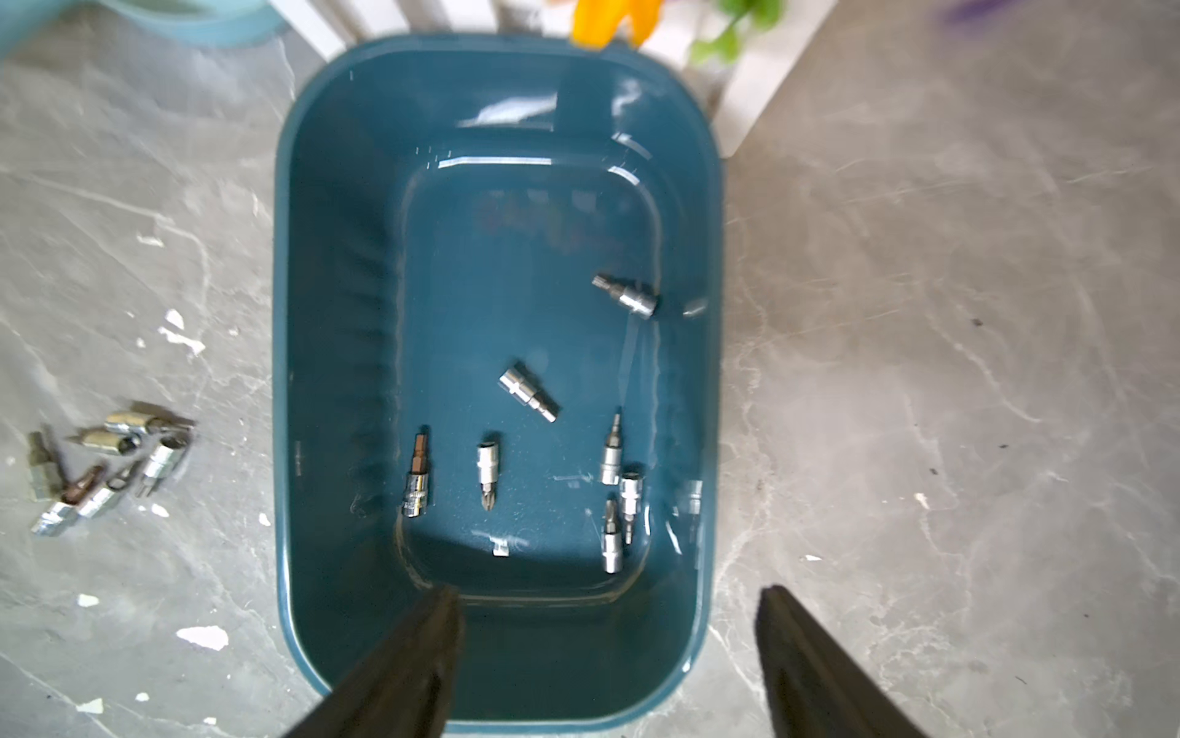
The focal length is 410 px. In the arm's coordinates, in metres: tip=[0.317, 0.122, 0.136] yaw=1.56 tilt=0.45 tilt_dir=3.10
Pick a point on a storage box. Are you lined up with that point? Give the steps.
Storage box: at (339, 320)
Going straight down, the gripper lands at: (601, 472)
Error right in the image ~ -0.116 m
Error up in the image ~ 0.069 m
Image right, in the arm's axes = (cos(yaw), sin(yaw)) = (cos(1.56), sin(1.56)) = (0.011, 1.000)
Image up, in the arm's axes = (-sin(yaw), cos(yaw)) = (-1.000, 0.011)
Move = error right * image right + error up * image up = -0.116 * (0.011, 1.000) + 0.069 * (-1.000, 0.011) = (-0.070, -0.115) m
Goal = tip + move = (0.317, 0.122) + (-0.070, -0.115) = (0.247, 0.007) m
Distance to move = sqrt((-0.070)**2 + (-0.115)**2) = 0.135 m
Lined up (within 0.02 m)? 0.135 >= 0.02, so no
